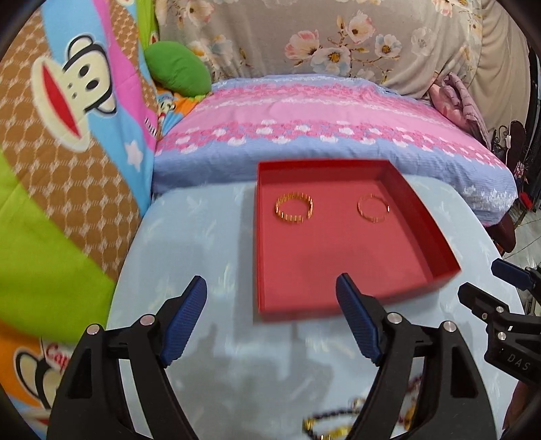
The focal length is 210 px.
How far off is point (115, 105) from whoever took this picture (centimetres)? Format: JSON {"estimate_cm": 25.8}
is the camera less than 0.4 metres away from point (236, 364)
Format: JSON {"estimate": true}
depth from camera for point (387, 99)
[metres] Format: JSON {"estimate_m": 0.771}
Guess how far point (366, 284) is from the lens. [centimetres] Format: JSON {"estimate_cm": 22.7}
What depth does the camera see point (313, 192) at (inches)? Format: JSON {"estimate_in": 13.6}
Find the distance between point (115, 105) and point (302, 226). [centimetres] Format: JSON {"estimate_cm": 39.0}
